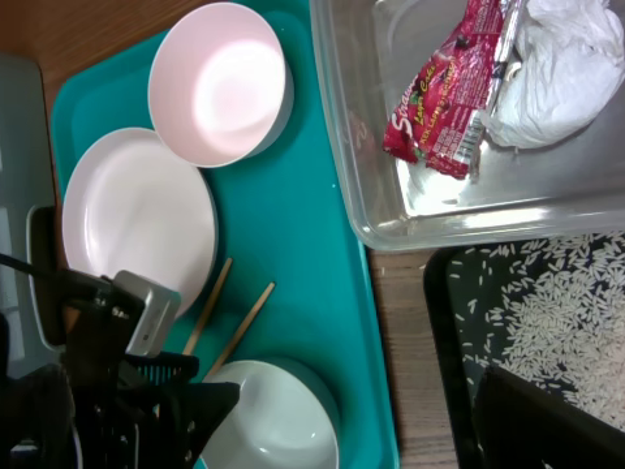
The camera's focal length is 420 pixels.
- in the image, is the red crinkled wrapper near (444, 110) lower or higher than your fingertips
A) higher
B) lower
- A
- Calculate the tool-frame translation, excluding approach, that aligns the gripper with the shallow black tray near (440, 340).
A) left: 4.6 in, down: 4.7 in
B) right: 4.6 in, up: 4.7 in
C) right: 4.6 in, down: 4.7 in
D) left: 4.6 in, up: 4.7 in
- C
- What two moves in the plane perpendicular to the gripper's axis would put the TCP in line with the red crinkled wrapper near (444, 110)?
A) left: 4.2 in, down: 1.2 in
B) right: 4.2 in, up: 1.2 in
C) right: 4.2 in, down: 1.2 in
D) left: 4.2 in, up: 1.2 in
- B
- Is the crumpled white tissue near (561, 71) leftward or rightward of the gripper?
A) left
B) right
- B
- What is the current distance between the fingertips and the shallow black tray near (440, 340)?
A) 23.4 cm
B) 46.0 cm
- A
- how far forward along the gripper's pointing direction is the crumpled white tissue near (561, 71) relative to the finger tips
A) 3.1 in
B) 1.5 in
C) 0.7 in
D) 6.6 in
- D
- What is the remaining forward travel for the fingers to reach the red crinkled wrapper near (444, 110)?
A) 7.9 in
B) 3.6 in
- A
